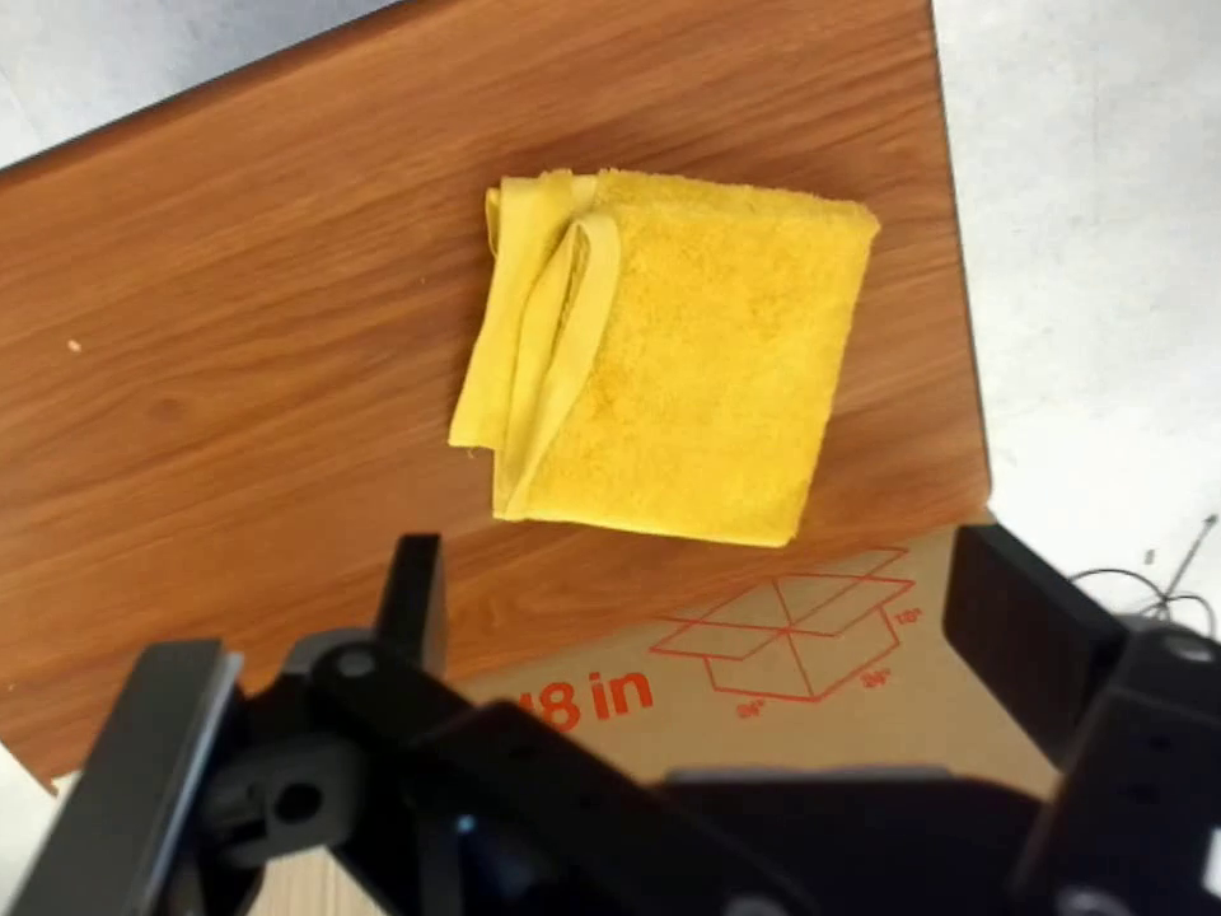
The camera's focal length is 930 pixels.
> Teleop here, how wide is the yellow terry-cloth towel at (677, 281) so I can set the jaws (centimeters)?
17.4 centimeters
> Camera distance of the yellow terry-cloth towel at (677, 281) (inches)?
16.4 inches
